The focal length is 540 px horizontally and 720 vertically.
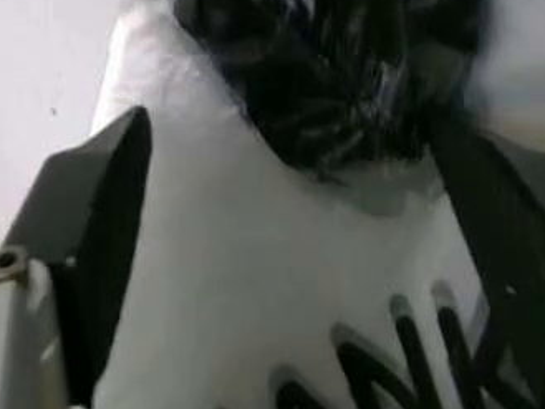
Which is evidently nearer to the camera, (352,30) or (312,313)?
(352,30)

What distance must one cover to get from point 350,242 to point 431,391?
1.42 inches

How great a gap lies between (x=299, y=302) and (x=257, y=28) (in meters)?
0.064

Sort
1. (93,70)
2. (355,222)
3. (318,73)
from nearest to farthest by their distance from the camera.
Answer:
(318,73) → (355,222) → (93,70)

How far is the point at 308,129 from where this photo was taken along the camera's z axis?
11.3 centimetres

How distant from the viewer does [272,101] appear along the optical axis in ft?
0.370

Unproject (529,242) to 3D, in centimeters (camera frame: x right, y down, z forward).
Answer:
(4.0, 0.4, 8.7)

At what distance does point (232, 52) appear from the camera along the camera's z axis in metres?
0.110

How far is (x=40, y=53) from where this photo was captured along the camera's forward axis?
195 mm

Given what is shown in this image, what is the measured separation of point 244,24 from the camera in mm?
109

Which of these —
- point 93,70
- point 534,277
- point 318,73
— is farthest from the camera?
point 93,70

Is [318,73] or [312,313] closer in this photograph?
[318,73]

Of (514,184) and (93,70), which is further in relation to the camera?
(93,70)

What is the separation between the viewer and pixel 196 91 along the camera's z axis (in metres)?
0.126

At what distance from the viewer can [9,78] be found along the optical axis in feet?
0.680

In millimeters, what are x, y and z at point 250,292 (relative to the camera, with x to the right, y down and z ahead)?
(-6, 18, 151)

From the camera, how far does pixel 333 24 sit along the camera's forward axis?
0.342ft

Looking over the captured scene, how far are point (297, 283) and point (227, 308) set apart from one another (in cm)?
2.0

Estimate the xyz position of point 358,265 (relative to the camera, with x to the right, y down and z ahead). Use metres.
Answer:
(0.022, 0.012, 0.143)

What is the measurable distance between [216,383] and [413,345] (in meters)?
0.056

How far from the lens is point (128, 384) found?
0.529 ft

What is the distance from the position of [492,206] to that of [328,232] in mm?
52

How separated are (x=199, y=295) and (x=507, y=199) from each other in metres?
0.087
